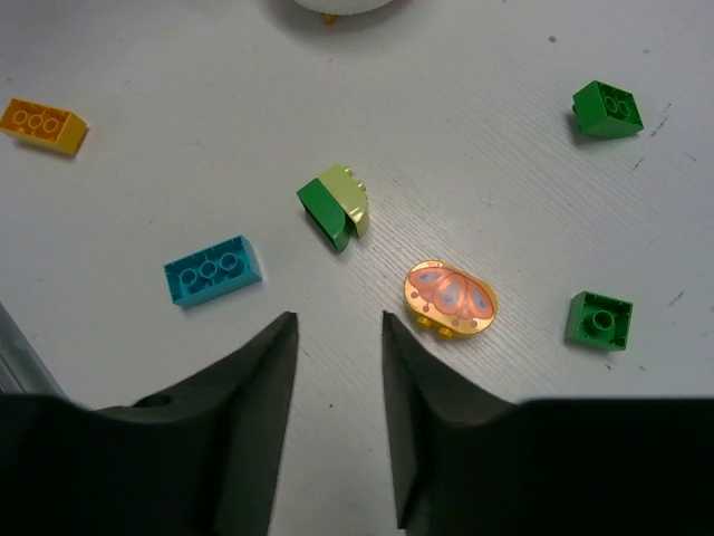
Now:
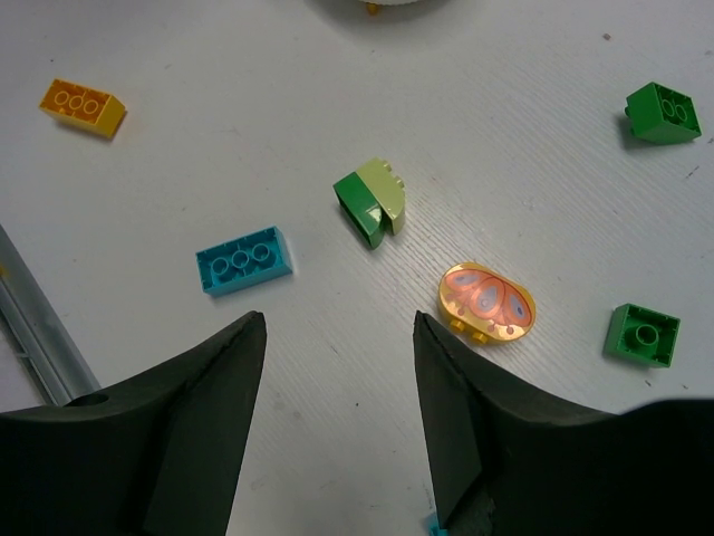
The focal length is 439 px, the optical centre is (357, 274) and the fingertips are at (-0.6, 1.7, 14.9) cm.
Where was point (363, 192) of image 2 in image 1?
[326, 197]
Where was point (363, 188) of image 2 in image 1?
[325, 193]
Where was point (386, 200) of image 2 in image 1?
[349, 204]
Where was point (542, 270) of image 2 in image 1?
[503, 264]
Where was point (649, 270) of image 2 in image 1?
[603, 259]
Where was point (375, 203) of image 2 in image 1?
[338, 208]
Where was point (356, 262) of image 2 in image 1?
[323, 266]
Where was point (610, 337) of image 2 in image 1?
[570, 325]
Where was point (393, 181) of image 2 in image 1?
[355, 185]
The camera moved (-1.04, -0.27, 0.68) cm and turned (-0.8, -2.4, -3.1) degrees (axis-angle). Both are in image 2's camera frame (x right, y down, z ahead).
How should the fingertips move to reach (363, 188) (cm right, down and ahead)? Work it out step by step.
In image 1: (325, 193)
Lens distortion: small
Corrected for the turn = (325, 193) rotated by (0.8, 2.4, 3.1) degrees = (348, 186)
Shift in x = 348 - 363 = -15 px
Pixels from centre = 348 - 357 = -9 px
Depth = (focal length * move right - pixels from centre * move ahead) / shift = (439 * (-1.04) - (-9) * 0.68) / (-15) = (-456.56 - (-6.12)) / (-15) = -450.44 / (-15) = 30.0 cm
Right of the camera = (x - centre x) * depth / focal length = (363 - 357) * 30.0 / 439 = 0.4 cm
Down from the camera = (y - centre y) * depth / focal length = (188 - 274) * 30.0 / 439 = -5.9 cm
From the fingertips = (right, down, depth) - fingertips = (0.4, -5.9, 30.0) - (-0.6, 1.7, 14.9) = (1.0, -7.6, 15.1) cm
Is that point where the fingertips would close? no
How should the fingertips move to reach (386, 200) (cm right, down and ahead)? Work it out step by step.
In image 1: (349, 204)
Lens distortion: small
Corrected for the turn = (349, 204) rotated by (0.8, 2.4, 3.1) degrees = (371, 198)
Shift in x = 371 - 386 = -15 px
Pixels from centre = 371 - 357 = 14 px
Depth = (focal length * move right - pixels from centre * move ahead) / shift = (439 * (-1.04) - 14 * 0.68) / (-15) = (-456.56 - 9.52) / (-15) = -466.08 / (-15) = 31.1 cm
Right of the camera = (x - centre x) * depth / focal length = (386 - 357) * 31.1 / 439 = 2.1 cm
Down from the camera = (y - centre y) * depth / focal length = (200 - 274) * 31.1 / 439 = -5.2 cm
From the fingertips = (right, down, depth) - fingertips = (2.1, -5.2, 31.1) - (-0.6, 1.7, 14.9) = (2.7, -6.9, 16.2) cm
Is that point where the fingertips would close? no
